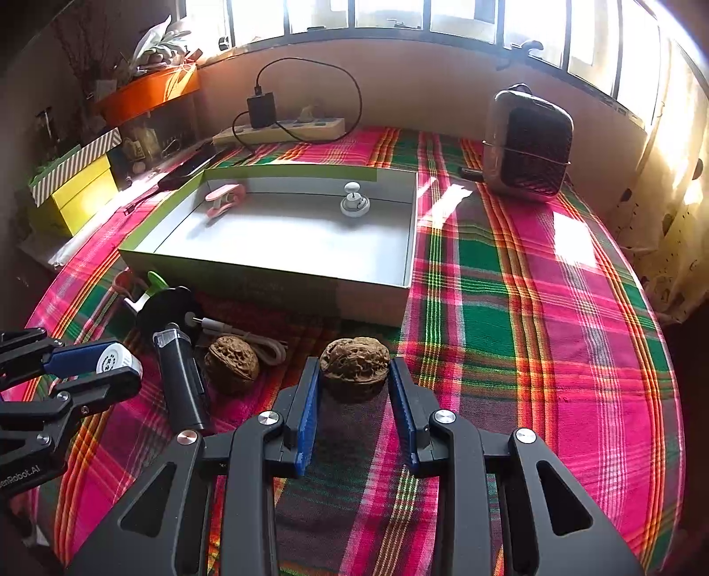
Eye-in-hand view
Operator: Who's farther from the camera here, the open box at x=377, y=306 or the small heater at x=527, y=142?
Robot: The small heater
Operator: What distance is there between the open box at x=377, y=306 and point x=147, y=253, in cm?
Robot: Around 17.4 cm
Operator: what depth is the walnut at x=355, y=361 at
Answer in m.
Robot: Around 0.105 m
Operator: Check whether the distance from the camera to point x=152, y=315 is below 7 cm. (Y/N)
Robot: N
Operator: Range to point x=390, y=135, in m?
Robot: Around 0.422 m
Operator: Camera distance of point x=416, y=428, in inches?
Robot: Around 2.9 in
